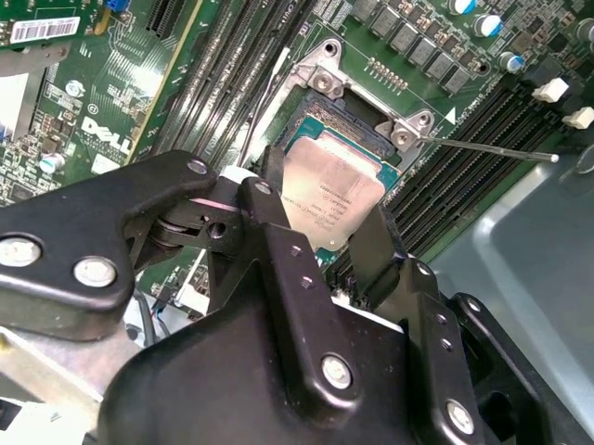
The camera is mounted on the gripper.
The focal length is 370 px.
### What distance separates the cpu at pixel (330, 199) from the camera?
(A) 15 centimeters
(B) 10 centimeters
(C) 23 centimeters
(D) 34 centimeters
(A) 15 centimeters

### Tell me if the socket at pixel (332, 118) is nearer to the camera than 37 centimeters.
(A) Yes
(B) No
(A) Yes

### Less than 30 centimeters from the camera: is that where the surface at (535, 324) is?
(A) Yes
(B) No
(A) Yes

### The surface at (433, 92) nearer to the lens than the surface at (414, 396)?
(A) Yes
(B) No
(B) No

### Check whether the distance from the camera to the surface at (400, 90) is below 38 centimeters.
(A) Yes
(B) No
(A) Yes

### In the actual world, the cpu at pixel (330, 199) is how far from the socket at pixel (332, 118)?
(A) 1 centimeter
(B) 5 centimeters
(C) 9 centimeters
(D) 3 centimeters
(B) 5 centimeters

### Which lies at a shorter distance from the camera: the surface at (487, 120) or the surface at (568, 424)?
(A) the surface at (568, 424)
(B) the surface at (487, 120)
(A) the surface at (568, 424)

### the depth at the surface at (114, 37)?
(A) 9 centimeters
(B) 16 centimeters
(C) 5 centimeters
(B) 16 centimeters

